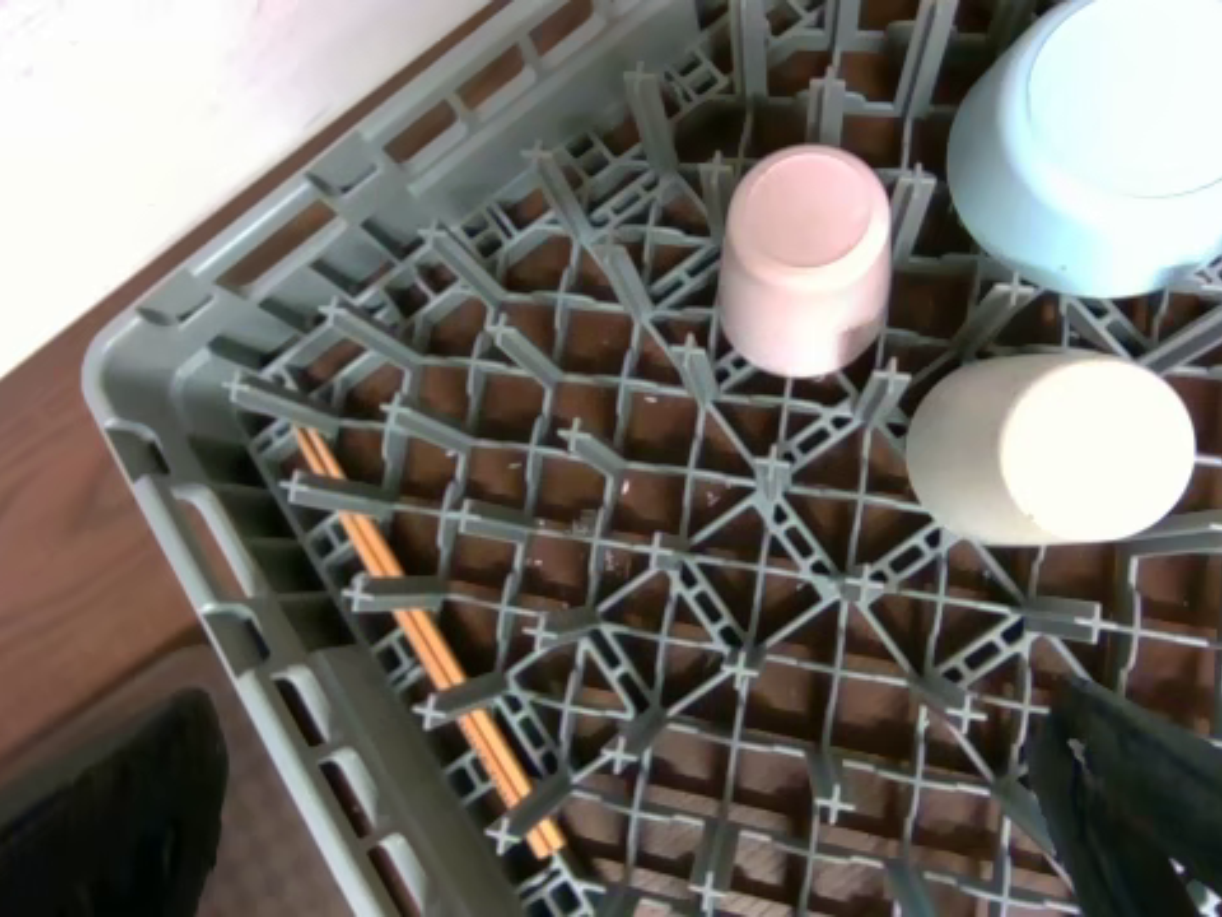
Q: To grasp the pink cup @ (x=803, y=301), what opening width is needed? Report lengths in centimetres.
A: 5.9
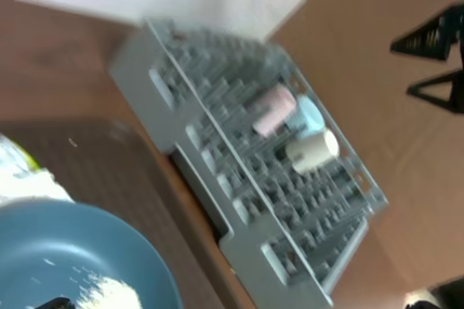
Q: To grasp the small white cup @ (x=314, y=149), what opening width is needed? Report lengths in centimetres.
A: 6.6
